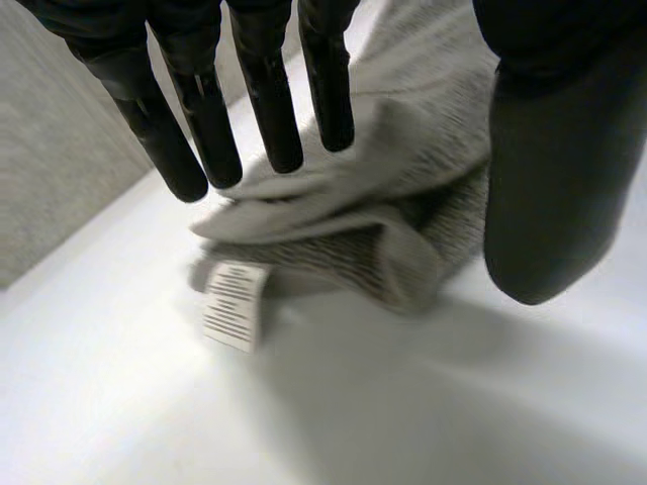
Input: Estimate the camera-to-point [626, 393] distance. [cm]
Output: The depth is 18.8 centimeters.
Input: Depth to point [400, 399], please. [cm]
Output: Close to 22.3 centimeters.
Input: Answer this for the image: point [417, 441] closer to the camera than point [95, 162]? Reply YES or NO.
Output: YES.
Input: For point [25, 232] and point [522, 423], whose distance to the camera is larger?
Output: Point [25, 232], I'd say.
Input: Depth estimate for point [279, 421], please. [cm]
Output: Estimated at 24.3 centimeters.
